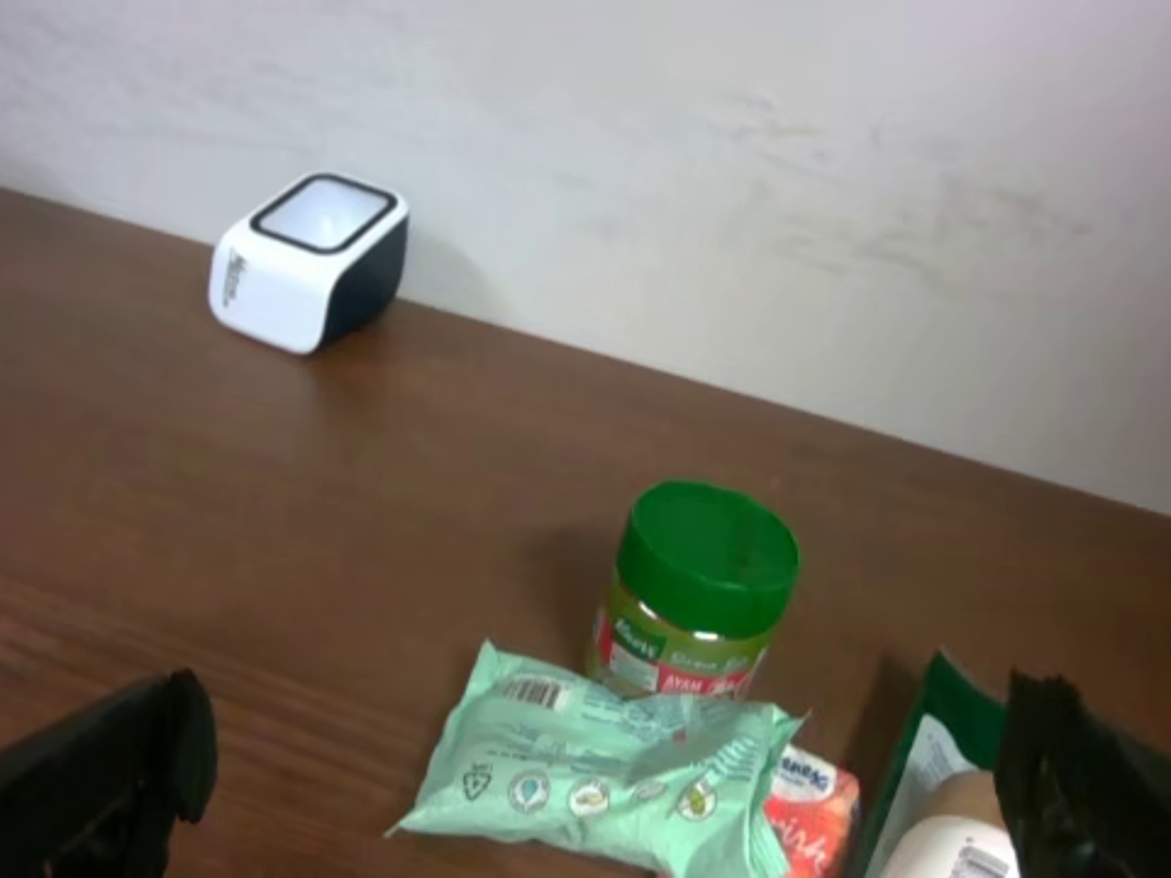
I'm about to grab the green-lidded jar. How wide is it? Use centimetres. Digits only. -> 5.8
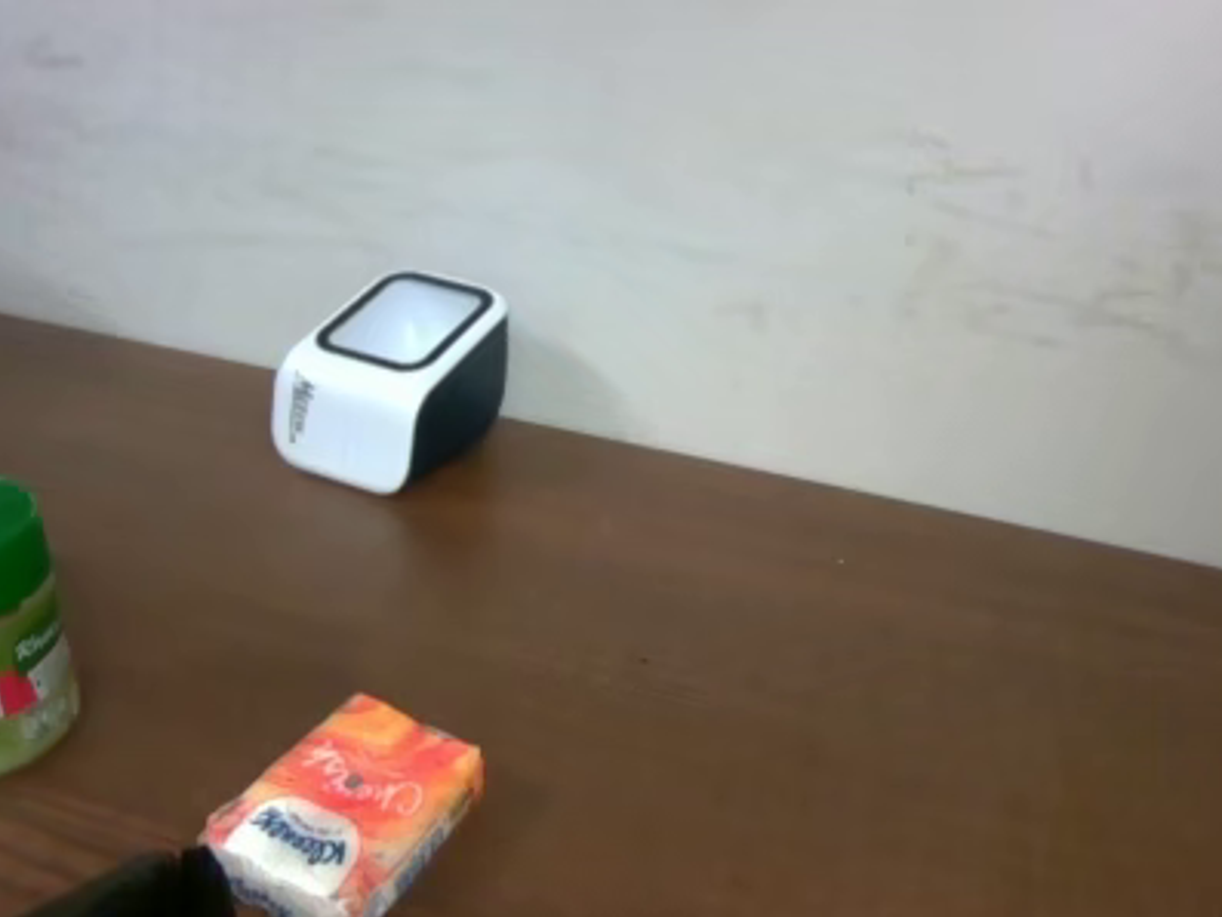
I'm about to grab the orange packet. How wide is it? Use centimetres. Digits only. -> 7.5
